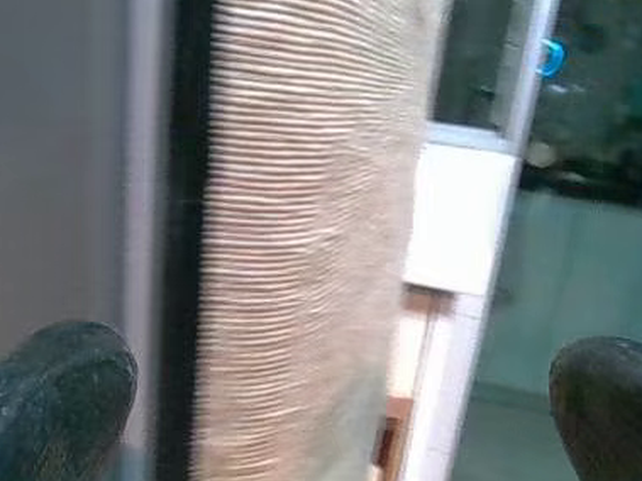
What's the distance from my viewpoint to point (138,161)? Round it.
About 15 cm
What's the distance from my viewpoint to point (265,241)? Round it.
About 16 cm
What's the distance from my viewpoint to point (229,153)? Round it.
About 15 cm
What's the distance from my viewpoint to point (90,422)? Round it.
About 8 cm
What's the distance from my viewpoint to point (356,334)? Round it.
About 21 cm
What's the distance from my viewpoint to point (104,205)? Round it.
About 15 cm
